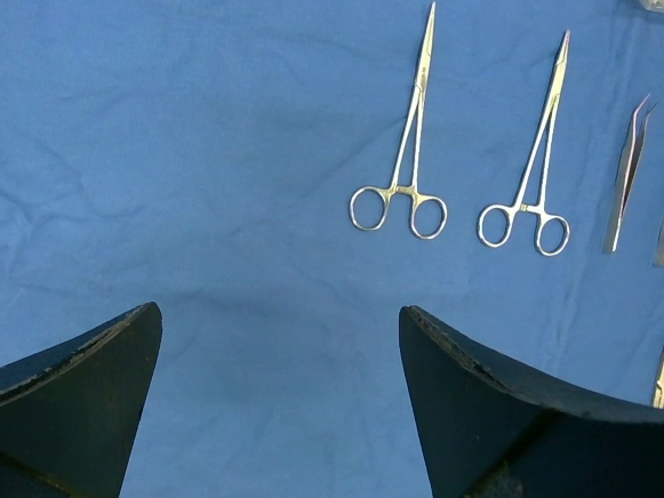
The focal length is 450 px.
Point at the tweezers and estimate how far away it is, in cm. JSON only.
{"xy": [637, 134], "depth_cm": 33.7}
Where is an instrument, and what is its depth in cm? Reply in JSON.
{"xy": [424, 63], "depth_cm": 30.2}
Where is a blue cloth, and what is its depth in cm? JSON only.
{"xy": [162, 143], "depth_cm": 28.2}
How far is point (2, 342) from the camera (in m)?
0.280
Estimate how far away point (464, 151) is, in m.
0.317
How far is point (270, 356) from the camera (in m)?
0.311
